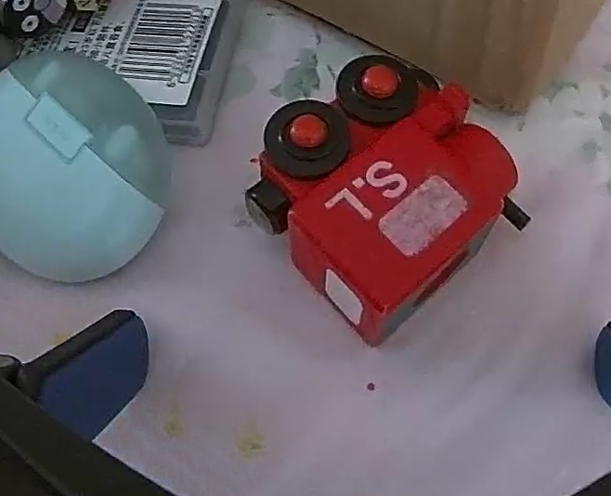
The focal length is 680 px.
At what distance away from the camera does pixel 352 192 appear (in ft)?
0.449

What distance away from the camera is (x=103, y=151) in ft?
0.487

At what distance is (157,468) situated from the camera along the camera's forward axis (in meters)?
0.143

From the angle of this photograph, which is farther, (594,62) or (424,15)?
(594,62)

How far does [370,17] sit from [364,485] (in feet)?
0.371

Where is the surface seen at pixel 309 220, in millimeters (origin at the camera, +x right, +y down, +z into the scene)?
(1, -5, 135)

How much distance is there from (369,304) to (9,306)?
9.0cm

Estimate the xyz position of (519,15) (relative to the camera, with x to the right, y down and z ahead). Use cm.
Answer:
(4.5, -4.9, 13.7)

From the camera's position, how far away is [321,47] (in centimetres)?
18.8

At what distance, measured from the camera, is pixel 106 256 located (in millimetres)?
153

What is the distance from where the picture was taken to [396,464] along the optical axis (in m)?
0.141

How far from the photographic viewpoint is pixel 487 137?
14.5 centimetres

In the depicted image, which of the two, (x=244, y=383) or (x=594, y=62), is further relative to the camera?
(x=594, y=62)

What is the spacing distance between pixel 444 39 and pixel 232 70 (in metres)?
0.061

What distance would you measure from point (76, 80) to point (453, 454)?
11.9 cm

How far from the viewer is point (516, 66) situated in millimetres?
151

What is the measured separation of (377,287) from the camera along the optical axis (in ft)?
0.428

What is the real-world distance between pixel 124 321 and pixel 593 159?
12.1 cm

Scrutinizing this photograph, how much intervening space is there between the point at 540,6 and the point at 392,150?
0.044m

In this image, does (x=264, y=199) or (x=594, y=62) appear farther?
(x=594, y=62)

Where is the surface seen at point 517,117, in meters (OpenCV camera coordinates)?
(0.056, -0.034, 0.174)
